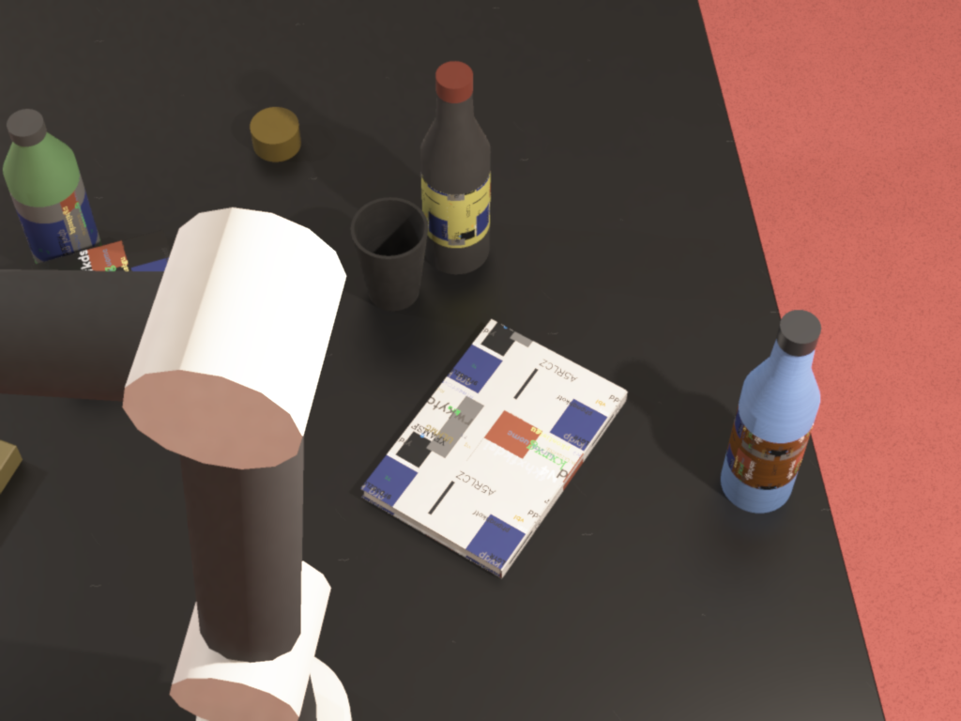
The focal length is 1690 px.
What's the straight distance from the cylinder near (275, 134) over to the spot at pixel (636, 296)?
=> about 0.37 m
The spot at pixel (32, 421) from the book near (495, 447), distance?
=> about 0.40 m
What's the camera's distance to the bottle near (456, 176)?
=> about 1.42 m
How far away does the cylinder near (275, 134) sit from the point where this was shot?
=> about 1.60 m
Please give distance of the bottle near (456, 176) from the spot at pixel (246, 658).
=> about 0.50 m
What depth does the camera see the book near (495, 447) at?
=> about 1.42 m
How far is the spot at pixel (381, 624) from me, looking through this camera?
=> about 1.35 m
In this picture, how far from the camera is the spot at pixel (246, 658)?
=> about 1.09 m
